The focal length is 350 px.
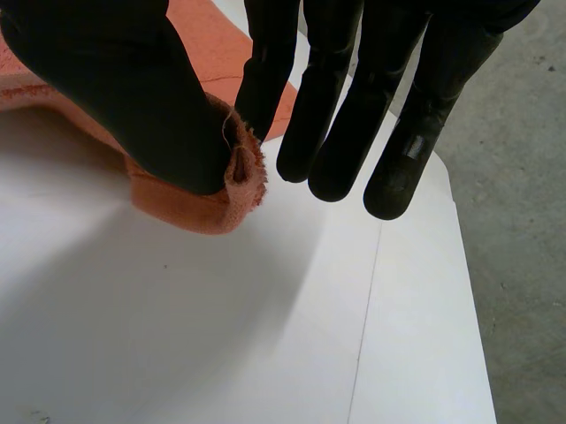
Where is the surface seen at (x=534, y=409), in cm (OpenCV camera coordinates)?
(67.0, 52.8, 91.0)

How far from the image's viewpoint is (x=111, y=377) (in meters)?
0.131

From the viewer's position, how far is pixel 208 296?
177 mm

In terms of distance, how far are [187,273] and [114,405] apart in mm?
66

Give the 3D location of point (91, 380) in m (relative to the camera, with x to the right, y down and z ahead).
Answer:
(-0.069, 0.063, 0.127)

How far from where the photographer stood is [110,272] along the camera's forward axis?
0.509 ft

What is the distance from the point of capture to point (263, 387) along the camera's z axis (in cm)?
16.3

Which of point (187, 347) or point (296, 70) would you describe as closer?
point (187, 347)

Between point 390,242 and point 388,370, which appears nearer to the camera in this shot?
point 388,370

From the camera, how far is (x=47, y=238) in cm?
14.8

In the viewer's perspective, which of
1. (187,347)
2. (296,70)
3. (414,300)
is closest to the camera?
(187,347)

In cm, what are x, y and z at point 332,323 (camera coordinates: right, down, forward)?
(3.3, 7.1, 21.5)

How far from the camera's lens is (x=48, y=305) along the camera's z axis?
0.133 metres

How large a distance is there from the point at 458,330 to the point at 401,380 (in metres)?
0.107

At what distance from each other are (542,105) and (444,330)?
1.640ft

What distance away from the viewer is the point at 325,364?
0.192 metres

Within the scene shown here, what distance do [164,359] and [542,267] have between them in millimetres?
818

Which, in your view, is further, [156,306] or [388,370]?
[388,370]

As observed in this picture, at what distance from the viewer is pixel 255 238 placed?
0.731 feet

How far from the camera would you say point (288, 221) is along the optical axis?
253 millimetres

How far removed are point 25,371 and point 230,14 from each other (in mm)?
465

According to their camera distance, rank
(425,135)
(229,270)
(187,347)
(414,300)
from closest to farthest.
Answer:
(425,135)
(187,347)
(229,270)
(414,300)
